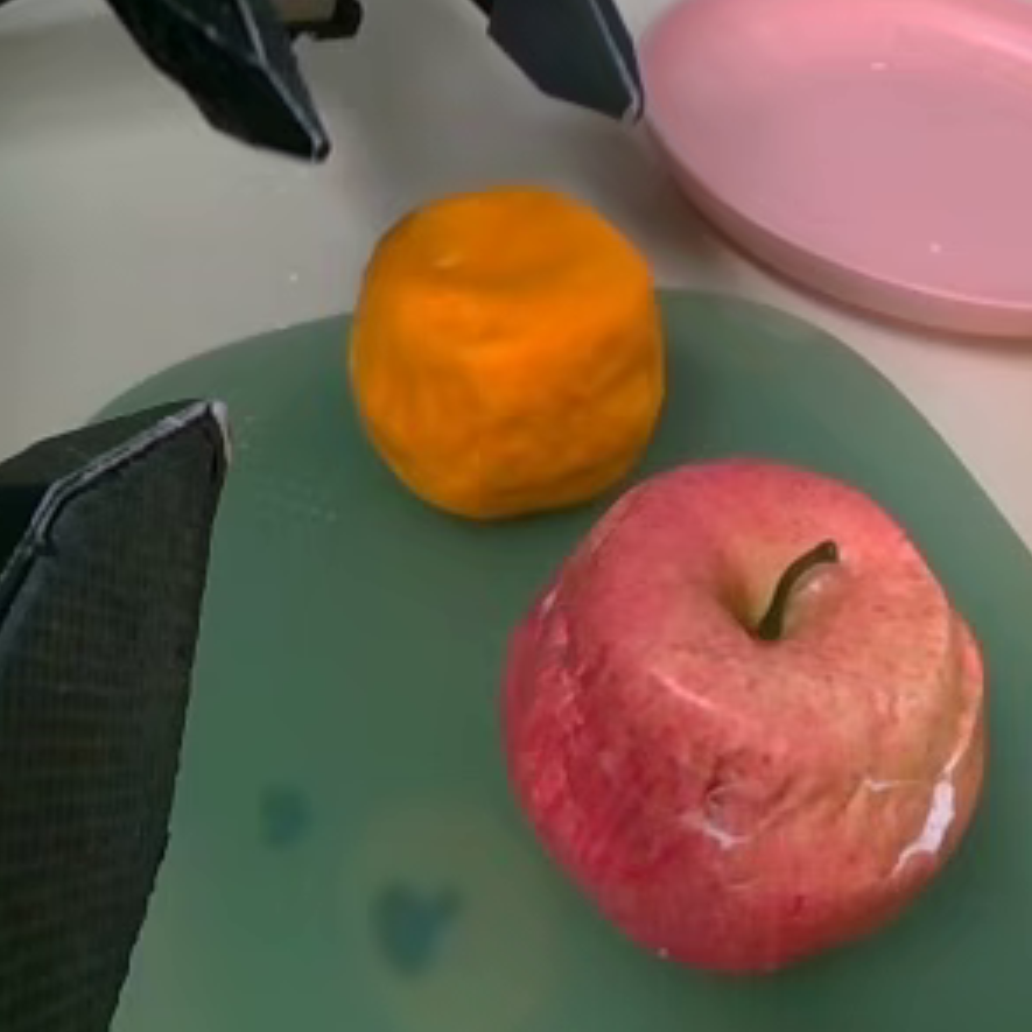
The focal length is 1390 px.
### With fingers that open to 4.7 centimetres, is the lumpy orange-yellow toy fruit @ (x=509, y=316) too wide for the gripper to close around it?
yes

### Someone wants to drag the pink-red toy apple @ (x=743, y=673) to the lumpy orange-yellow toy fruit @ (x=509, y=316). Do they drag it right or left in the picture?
left

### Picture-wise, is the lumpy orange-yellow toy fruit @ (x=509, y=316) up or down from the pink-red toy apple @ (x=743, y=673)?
up

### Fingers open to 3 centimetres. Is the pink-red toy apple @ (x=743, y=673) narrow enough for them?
no

